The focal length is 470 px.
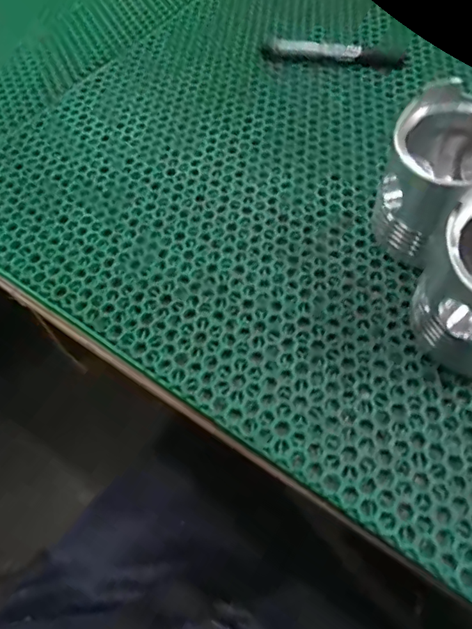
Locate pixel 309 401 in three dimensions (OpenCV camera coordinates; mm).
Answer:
(48, 57, 304)

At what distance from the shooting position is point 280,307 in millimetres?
339

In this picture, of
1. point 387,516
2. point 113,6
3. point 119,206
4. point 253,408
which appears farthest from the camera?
point 113,6

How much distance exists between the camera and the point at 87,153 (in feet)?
1.43

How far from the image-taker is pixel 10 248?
1.248 feet

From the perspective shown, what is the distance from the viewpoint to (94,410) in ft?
2.54

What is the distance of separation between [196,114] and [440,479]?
37.7 centimetres

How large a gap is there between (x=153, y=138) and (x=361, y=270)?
23.6 cm

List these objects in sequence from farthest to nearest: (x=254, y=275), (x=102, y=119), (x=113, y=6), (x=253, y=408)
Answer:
(x=113, y=6) → (x=102, y=119) → (x=254, y=275) → (x=253, y=408)

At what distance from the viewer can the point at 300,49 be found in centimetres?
47.4

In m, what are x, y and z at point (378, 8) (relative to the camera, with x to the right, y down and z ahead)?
(0.192, -0.413, 0.629)

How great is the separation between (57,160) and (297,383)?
0.30m

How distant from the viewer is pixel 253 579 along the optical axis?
0.44 meters

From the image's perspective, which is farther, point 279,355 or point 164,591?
point 164,591

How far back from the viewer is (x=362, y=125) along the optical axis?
42.8cm

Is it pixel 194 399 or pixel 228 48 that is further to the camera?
pixel 228 48

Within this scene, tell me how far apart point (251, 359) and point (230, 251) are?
0.09 metres

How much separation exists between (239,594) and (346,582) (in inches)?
3.91

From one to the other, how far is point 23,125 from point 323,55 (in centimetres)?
30.8

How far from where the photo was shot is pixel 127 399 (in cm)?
79.5

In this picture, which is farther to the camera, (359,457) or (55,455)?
(55,455)

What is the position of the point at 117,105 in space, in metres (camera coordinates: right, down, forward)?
(-0.119, -0.210, 0.466)

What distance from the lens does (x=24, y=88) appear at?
483mm
